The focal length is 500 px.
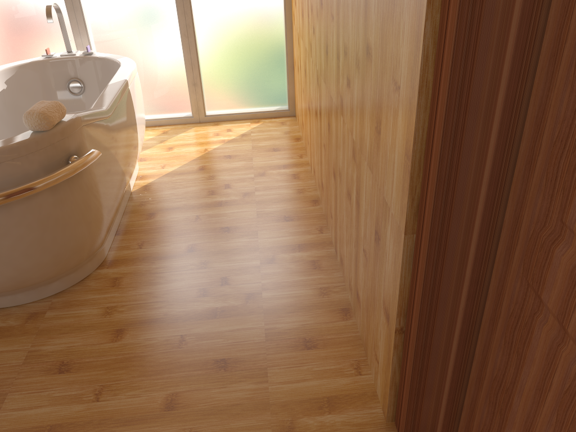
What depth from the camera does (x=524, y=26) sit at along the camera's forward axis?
79 cm

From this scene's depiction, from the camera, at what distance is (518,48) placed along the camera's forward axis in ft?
2.64

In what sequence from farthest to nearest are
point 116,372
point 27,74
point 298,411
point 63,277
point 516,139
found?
point 27,74
point 63,277
point 116,372
point 298,411
point 516,139

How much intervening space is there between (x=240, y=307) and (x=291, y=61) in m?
2.11

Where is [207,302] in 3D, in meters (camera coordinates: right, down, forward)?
(-0.31, 0.34, 1.94)

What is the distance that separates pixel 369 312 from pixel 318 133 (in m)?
1.14

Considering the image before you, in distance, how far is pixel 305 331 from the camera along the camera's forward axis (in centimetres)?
178

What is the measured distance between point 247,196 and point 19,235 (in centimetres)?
119

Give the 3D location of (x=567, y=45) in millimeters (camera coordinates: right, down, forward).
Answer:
(410, -250, 730)

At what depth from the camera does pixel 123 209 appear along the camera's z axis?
2549 millimetres

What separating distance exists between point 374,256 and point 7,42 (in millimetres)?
3044

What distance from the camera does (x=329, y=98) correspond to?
2012 millimetres

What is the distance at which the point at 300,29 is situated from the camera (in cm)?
288

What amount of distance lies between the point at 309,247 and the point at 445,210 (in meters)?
1.26

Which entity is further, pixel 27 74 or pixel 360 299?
pixel 27 74

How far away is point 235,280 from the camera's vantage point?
6.70 feet

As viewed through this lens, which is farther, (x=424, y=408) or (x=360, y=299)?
(x=360, y=299)

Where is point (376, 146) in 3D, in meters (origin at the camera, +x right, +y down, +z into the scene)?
(0.23, -0.18, 1.30)

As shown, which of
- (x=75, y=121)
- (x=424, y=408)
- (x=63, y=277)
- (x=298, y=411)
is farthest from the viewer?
(x=63, y=277)

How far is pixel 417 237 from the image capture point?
110 centimetres

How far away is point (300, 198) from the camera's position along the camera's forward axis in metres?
2.60

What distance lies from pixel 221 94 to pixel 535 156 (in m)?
2.97

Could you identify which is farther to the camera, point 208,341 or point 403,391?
point 208,341
